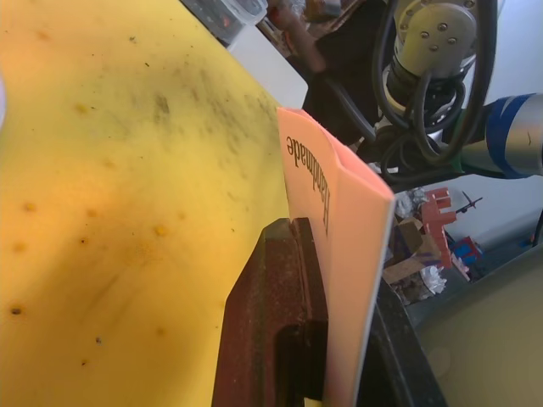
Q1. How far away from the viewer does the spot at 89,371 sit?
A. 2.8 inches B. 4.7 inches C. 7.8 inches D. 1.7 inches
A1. B.

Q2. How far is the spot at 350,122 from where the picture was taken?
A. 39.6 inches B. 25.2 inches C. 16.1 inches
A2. A.

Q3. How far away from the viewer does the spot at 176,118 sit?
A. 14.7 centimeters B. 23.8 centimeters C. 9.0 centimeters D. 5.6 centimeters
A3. B.

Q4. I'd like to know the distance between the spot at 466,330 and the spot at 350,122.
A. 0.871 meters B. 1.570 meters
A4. A.

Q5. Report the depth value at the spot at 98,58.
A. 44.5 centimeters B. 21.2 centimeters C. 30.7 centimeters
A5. B.

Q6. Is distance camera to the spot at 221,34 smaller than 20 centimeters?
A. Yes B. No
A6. B.

